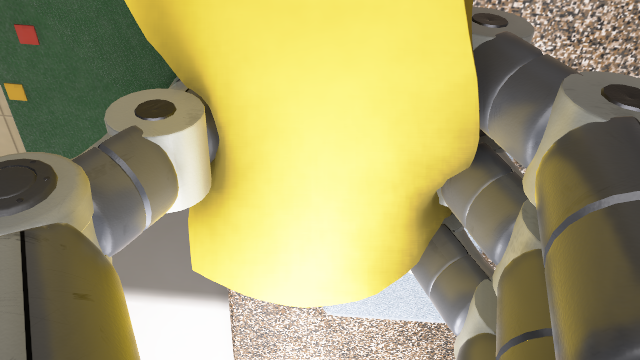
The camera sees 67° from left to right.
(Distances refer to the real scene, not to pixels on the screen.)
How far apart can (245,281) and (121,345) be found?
0.223ft

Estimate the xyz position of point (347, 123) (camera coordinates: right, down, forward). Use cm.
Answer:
(0.6, -1.2, 10.6)

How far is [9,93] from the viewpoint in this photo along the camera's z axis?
5.143 feet

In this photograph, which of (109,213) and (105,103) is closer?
(109,213)

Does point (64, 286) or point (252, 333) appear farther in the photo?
point (252, 333)

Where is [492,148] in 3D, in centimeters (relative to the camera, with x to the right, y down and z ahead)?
(4.6, -0.8, 12.8)

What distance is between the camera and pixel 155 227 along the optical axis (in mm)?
968

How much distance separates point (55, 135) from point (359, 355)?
141.0 cm

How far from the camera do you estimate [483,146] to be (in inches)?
5.02

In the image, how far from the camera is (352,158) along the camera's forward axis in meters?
0.110

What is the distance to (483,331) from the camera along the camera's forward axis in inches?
4.76

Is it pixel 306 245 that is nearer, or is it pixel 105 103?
pixel 306 245

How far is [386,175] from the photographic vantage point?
11.3 centimetres

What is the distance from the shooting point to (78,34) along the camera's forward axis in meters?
1.435

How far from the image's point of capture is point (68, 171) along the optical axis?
104mm

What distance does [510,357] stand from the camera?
8.6 cm

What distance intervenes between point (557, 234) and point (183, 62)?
0.101 meters

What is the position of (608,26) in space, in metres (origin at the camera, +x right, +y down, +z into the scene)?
(0.247, -0.132, 0.413)

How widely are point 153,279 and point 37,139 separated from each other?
1.114 meters

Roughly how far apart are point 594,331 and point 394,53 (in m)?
0.060

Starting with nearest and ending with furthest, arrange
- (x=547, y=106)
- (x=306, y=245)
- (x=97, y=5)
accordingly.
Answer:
(x=547, y=106), (x=306, y=245), (x=97, y=5)

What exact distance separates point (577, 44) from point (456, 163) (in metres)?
0.380

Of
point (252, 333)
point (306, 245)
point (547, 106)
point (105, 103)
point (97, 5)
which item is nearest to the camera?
point (547, 106)
